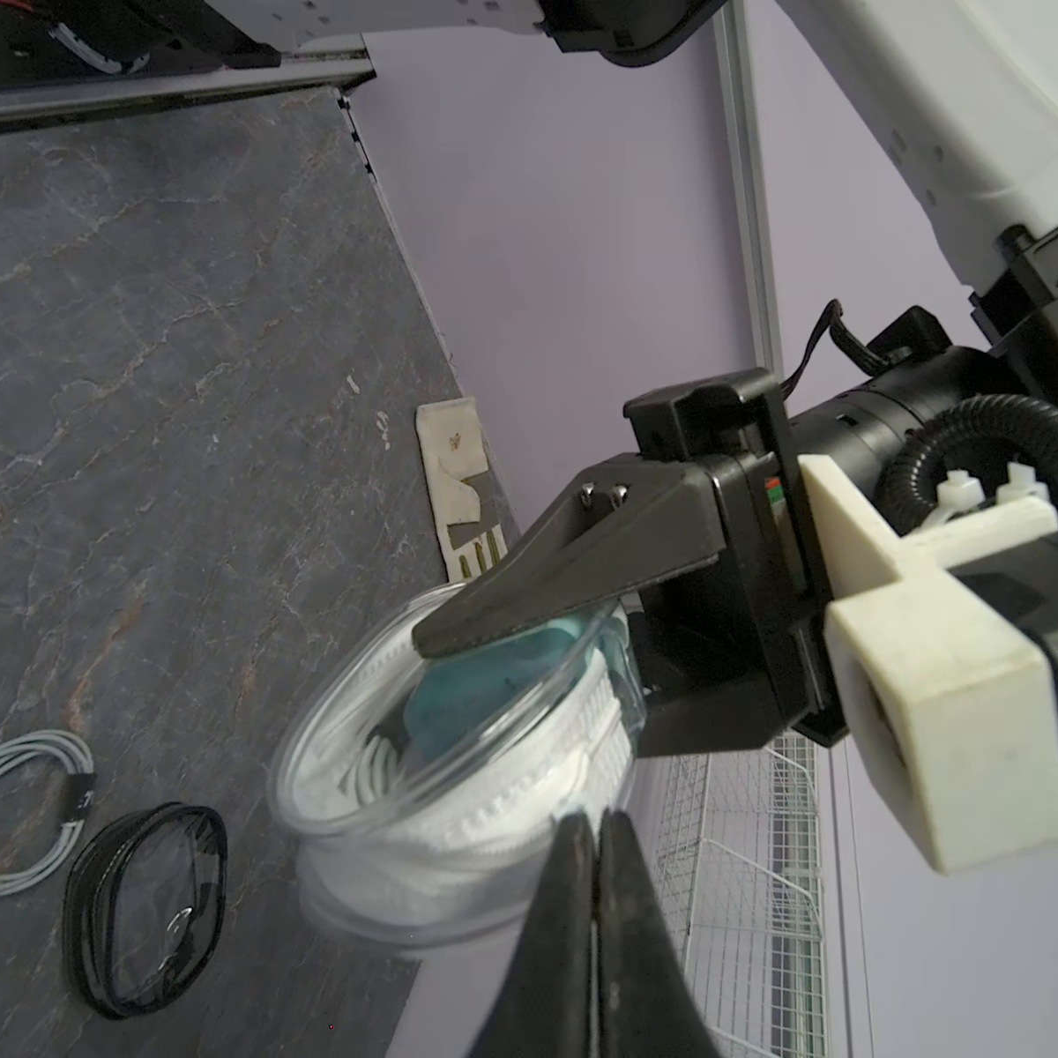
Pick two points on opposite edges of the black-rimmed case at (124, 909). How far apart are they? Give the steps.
Physical size: about 10.3 cm
Edge pixels: (63, 908), (224, 913)
Size in the image = sqrt((224 - 63)^2 + (913 - 908)^2) = 161 px
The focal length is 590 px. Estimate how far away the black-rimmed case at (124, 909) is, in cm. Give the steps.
Depth = focal length * physical size / size in the image = 590 * 10.3 / 161 = 37.7 cm
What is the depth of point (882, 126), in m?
0.192
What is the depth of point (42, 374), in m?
0.353
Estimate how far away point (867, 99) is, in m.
0.192
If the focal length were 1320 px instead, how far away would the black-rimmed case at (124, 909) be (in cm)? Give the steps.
Depth = focal length * physical size / size in the image = 1320 * 10.3 / 161 = 84.4 cm
